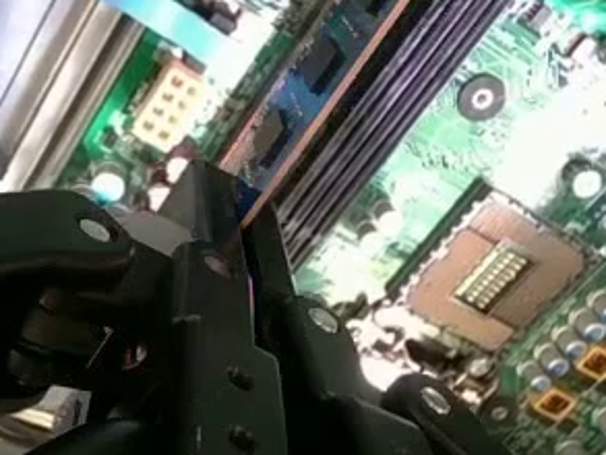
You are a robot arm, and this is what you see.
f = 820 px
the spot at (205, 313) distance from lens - 0.102 meters
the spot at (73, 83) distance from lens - 0.205 meters
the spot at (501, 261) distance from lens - 0.237 meters
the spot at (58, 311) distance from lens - 0.102 meters
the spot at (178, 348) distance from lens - 0.093 meters
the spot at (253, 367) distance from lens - 0.095 meters
